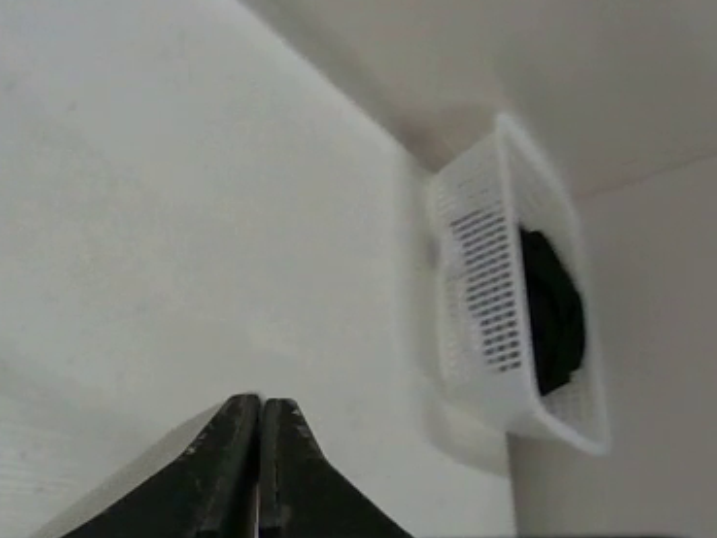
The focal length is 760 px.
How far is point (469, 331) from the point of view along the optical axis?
78.1 cm

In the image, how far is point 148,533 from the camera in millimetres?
77

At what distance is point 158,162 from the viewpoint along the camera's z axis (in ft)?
1.632

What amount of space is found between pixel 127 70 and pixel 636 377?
2.239ft

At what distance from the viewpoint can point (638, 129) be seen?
2.975ft

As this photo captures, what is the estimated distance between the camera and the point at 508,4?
724 millimetres

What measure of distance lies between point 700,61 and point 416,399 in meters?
0.442

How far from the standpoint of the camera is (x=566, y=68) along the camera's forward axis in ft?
2.650

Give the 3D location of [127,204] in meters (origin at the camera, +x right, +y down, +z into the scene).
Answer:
(-0.144, -0.040, 0.464)

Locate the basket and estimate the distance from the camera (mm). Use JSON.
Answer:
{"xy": [482, 302], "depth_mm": 778}

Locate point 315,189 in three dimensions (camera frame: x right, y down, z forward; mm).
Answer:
(-38, -67, 658)

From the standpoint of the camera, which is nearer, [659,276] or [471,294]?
[471,294]

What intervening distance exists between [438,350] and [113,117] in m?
0.425

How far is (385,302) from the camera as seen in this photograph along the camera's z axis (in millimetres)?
711

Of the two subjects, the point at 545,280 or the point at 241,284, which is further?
the point at 545,280

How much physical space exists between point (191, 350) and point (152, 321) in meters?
0.036

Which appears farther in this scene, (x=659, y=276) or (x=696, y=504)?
(x=659, y=276)

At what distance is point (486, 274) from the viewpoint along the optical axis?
787 millimetres
